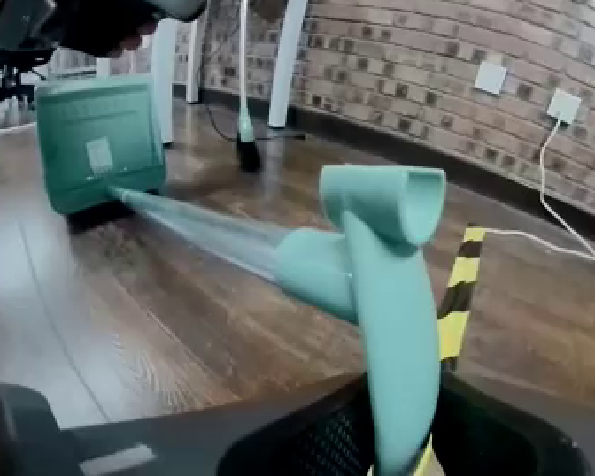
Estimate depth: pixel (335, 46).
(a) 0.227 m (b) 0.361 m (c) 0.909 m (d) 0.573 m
c

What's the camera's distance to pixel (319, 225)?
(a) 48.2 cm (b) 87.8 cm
a

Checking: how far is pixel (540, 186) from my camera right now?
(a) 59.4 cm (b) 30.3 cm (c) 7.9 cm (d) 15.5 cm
a

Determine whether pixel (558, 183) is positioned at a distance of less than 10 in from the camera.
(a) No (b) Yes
a

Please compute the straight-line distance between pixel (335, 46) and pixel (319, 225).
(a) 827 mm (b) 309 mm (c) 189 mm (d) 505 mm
a

